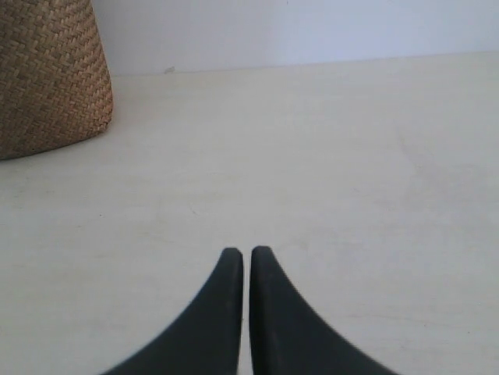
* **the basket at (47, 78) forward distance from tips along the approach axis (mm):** 353
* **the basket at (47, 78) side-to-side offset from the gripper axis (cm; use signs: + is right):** -22.5
